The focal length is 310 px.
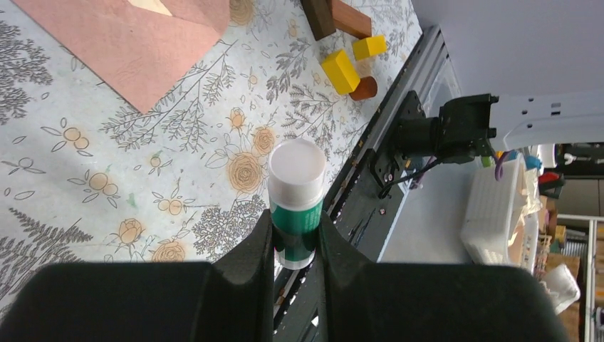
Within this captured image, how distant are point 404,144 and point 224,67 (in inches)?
12.45

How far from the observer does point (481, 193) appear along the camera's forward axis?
71.2cm

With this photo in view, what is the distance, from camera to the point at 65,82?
211 mm

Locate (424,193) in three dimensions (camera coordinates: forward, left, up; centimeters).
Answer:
(59.0, -23.3, -3.7)

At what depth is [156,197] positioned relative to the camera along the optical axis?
252 mm

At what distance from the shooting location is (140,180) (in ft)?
0.800

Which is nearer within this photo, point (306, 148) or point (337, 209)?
point (306, 148)

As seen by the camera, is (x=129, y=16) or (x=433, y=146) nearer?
(x=129, y=16)

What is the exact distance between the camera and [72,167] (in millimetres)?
213

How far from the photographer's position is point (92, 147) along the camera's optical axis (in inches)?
8.72

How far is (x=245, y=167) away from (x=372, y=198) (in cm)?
22.9

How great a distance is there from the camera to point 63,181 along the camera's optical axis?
0.686 feet

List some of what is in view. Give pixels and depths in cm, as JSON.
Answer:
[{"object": "envelope", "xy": [128, 43], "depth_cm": 23.7}, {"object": "glue stick", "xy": [298, 192], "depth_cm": 9.2}]

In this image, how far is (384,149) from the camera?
0.479 meters

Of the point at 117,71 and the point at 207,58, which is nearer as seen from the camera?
the point at 117,71

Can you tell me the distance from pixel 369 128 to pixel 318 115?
11.7 centimetres

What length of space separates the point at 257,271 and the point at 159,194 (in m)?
0.203

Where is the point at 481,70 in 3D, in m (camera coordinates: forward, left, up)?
(0.692, -0.405, 0.236)
